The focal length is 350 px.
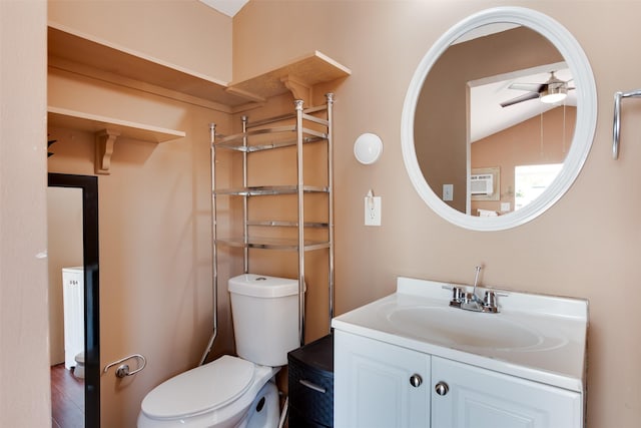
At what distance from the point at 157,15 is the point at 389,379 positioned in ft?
6.61

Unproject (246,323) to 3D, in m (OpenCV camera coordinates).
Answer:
(-0.38, 0.56, 1.79)

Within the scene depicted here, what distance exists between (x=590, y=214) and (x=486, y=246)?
13.1 inches

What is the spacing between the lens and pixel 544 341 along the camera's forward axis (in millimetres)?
970

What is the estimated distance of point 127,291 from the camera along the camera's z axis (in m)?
1.78

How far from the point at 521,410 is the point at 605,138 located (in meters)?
0.87

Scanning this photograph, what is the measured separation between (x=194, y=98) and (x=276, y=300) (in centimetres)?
127

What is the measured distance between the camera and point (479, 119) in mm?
1359

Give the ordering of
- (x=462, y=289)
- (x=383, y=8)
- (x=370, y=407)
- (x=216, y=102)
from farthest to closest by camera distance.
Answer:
(x=216, y=102), (x=383, y=8), (x=462, y=289), (x=370, y=407)

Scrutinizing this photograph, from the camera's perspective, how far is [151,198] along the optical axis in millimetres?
1877

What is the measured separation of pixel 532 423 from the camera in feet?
2.56

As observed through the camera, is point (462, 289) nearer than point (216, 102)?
Yes

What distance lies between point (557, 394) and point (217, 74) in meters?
2.17

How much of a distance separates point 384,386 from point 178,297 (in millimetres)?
1410

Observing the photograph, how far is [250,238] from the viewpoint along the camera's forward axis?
7.06 ft

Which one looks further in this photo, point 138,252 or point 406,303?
point 138,252

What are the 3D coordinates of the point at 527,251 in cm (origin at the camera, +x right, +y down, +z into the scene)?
(73, 13, 123)

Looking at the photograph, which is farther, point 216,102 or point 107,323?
point 216,102

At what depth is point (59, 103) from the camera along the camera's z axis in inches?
60.9

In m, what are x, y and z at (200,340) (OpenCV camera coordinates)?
(-0.73, 0.77, 2.11)

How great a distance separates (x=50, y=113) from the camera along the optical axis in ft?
4.32

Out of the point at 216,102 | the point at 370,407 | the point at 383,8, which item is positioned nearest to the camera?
the point at 370,407

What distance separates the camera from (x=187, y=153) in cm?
205
